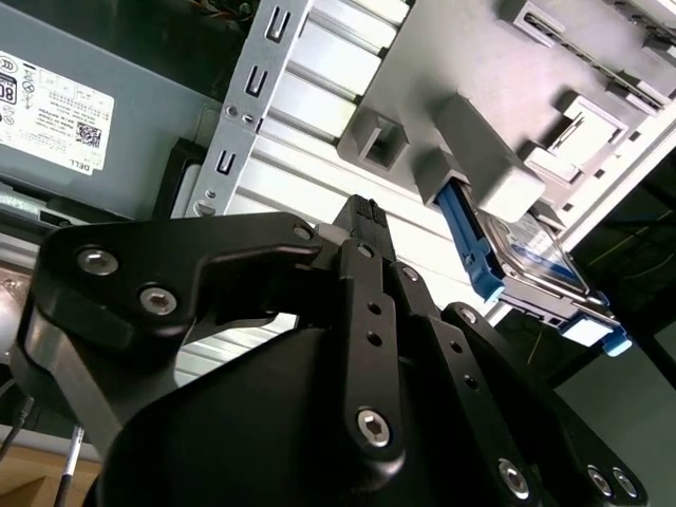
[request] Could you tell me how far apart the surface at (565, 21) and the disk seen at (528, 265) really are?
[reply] About 7.1 inches, straight-line.
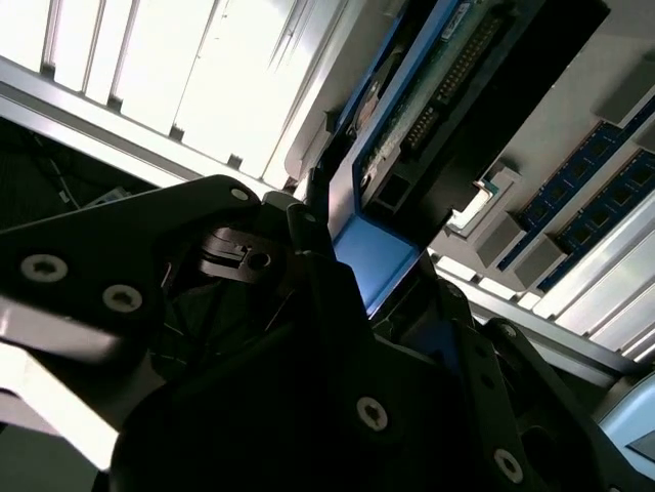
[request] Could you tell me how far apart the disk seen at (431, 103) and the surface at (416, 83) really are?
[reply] About 0.9 inches, straight-line.
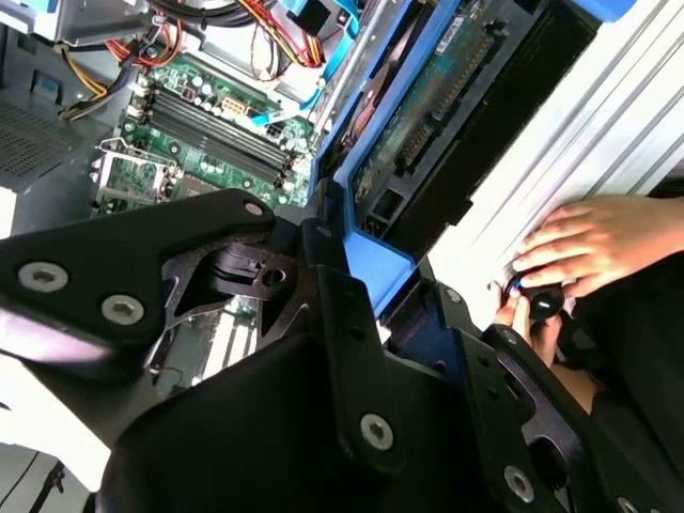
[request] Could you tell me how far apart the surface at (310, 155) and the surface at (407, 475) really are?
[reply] About 14.5 inches, straight-line.
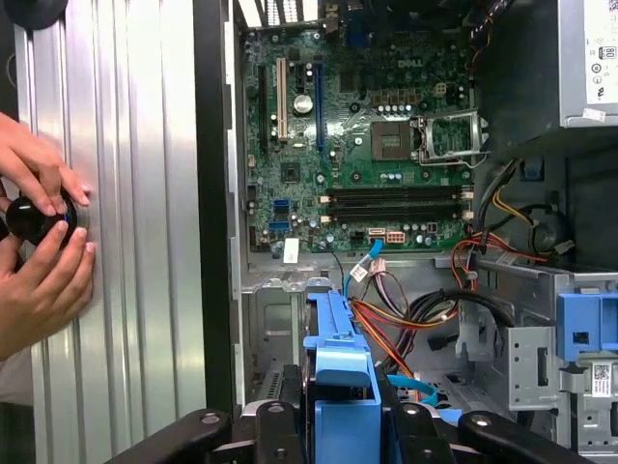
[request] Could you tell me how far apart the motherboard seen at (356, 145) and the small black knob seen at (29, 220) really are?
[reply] About 14.1 inches, straight-line.
